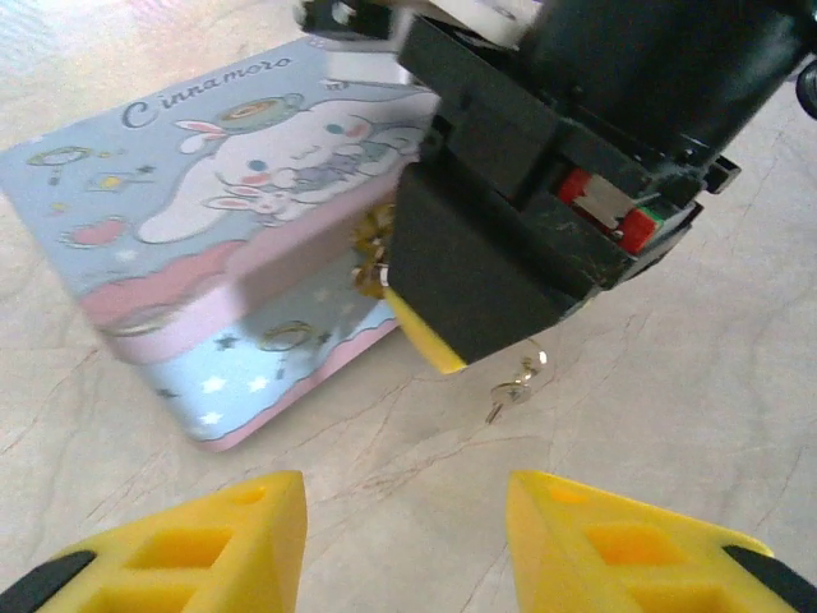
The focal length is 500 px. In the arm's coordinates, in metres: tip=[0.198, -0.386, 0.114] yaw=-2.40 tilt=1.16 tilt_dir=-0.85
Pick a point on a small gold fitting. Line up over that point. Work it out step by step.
Small gold fitting: at (372, 247)
Where the gripper would land: (392, 600)
Offset right in the picture ≈ -0.010 m
Offset up in the picture ≈ 0.099 m
Picture right, in the arm's axes = (cos(yaw), sin(yaw)) = (cos(-2.40), sin(-2.40)) = (-0.737, -0.675)
Picture up, in the arm's axes = (-sin(yaw), cos(yaw)) = (0.675, -0.737)
Move = offset right × picture right + offset up × picture up = -0.010 × (-0.737, -0.675) + 0.099 × (0.675, -0.737) = (0.074, -0.066) m
New position = tip + move = (0.198, -0.386) + (0.074, -0.066) = (0.272, -0.452) m
Length of the move = √(0.074² + (-0.066)²) = 0.099 m
Already lined up (within 0.02 m)? 0.099 ≥ 0.02, so no
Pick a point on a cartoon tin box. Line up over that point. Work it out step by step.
Cartoon tin box: at (218, 244)
Where the gripper would land: (392, 600)
Offset right in the picture ≈ -0.055 m
Offset up in the picture ≈ 0.079 m
Picture right, in the arm's axes = (cos(yaw), sin(yaw)) = (cos(-2.40), sin(-2.40)) = (-0.737, -0.675)
Picture up, in the arm's axes = (-sin(yaw), cos(yaw)) = (0.675, -0.737)
Move = offset right × picture right + offset up × picture up = -0.055 × (-0.737, -0.675) + 0.079 × (0.675, -0.737) = (0.094, -0.021) m
New position = tip + move = (0.198, -0.386) + (0.094, -0.021) = (0.292, -0.407) m
Length of the move = √(0.094² + (-0.021)²) = 0.096 m
Already lined up (within 0.02 m)? 0.096 ≥ 0.02, so no
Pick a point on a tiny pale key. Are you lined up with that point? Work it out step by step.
Tiny pale key: at (517, 383)
Where the gripper would land: (392, 600)
Offset right in the picture ≈ 0.054 m
Offset up in the picture ≈ 0.082 m
Picture right, in the arm's axes = (cos(yaw), sin(yaw)) = (cos(-2.40), sin(-2.40)) = (-0.737, -0.675)
Picture up, in the arm's axes = (-sin(yaw), cos(yaw)) = (0.675, -0.737)
Move = offset right × picture right + offset up × picture up = 0.054 × (-0.737, -0.675) + 0.082 × (0.675, -0.737) = (0.016, -0.097) m
New position = tip + move = (0.198, -0.386) + (0.016, -0.097) = (0.214, -0.483) m
Length of the move = √(0.016² + (-0.097)²) = 0.098 m
Lined up (within 0.02 m)? 0.098 ≥ 0.02, so no
